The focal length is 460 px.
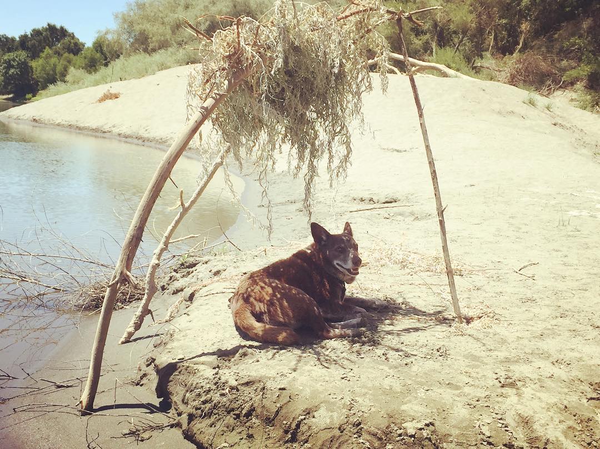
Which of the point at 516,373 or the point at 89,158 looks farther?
the point at 89,158

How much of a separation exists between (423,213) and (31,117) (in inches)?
1268

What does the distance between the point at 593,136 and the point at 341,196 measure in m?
10.9

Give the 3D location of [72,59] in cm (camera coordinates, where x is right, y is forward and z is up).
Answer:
(-2614, 5269, 1896)

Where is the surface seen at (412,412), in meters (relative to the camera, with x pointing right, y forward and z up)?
(0.78, 3.18, -1.30)

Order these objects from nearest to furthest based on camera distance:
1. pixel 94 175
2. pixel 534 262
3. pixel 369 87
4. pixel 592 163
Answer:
pixel 369 87
pixel 534 262
pixel 592 163
pixel 94 175

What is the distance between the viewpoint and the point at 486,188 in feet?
32.7

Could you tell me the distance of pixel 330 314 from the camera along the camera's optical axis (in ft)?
15.8

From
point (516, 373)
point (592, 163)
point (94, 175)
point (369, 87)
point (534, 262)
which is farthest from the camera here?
point (94, 175)

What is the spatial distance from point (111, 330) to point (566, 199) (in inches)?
324

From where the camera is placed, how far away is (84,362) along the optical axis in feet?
16.0

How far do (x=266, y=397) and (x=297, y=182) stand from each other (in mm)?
9792

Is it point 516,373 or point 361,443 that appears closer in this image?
point 361,443

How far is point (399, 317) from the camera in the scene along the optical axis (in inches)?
192

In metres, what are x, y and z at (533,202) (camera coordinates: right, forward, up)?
(4.47, 8.77, 0.41)

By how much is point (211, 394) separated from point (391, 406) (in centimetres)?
142

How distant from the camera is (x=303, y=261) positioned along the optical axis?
15.8 feet

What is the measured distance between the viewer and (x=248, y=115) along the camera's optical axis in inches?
172

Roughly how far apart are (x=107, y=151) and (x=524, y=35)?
2140cm

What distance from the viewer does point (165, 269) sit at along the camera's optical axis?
726cm

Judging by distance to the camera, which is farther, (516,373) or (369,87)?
(369,87)

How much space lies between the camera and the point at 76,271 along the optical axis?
7406 mm

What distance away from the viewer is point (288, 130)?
4.43 metres
